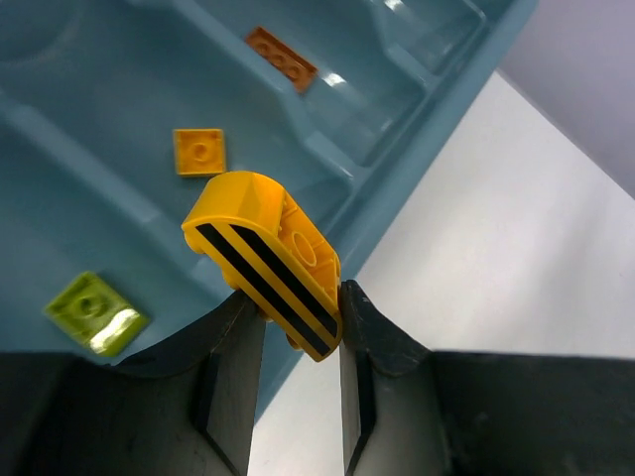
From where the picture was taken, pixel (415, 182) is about 0.25 meters away.
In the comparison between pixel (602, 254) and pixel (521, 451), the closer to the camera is pixel (521, 451).
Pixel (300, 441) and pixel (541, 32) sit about 0.48 meters from each other.
